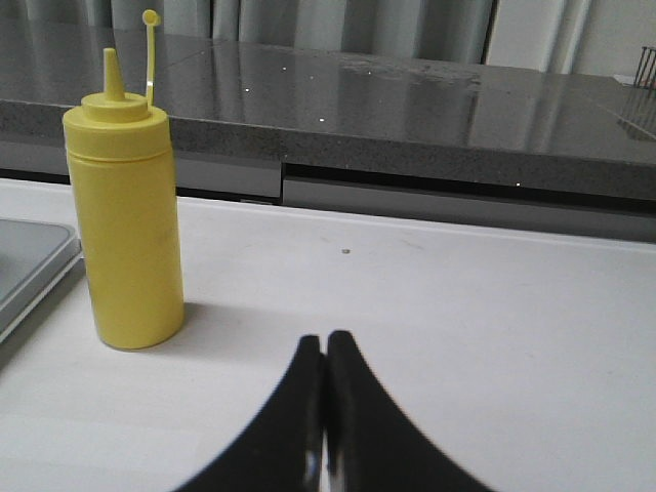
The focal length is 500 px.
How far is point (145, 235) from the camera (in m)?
0.324
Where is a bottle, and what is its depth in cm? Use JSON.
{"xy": [119, 151], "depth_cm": 29.6}
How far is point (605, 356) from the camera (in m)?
0.397
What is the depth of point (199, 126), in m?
0.552
